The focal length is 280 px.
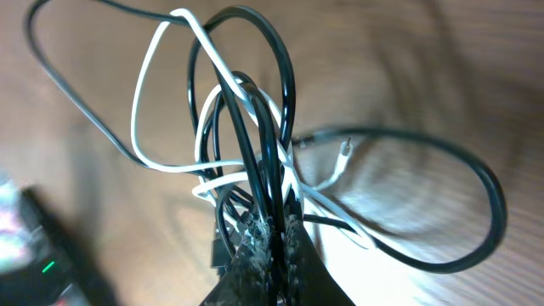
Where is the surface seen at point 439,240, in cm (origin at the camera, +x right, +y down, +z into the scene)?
(8.9, 4.6, 14.3)

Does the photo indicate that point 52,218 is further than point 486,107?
Yes

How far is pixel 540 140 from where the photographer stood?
0.395ft

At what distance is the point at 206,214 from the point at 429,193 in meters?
0.171

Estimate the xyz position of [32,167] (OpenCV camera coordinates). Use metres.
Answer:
(-0.407, 0.026, 0.470)

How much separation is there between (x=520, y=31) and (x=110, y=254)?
1.348ft

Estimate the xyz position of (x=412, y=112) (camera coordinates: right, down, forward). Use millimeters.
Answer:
(77, -21, 148)

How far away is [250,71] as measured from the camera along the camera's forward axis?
0.206 metres

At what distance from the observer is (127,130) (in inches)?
11.84

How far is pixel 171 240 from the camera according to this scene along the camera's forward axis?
266mm

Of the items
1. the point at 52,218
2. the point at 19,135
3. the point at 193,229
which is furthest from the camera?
the point at 19,135

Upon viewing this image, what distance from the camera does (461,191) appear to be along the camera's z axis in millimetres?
137

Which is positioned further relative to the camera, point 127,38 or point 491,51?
point 127,38

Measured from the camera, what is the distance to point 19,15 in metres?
0.475

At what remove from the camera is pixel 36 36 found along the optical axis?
0.434 m

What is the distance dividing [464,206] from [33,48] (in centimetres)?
60.5

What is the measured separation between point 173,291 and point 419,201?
23.8 centimetres

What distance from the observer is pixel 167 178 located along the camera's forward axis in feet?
0.871

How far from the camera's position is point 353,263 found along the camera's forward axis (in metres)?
0.168

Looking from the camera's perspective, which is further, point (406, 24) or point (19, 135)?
point (19, 135)

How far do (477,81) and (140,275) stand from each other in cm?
33.8

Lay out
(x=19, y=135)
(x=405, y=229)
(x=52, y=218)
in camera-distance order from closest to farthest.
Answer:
(x=405, y=229)
(x=52, y=218)
(x=19, y=135)

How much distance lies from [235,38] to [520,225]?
206 millimetres
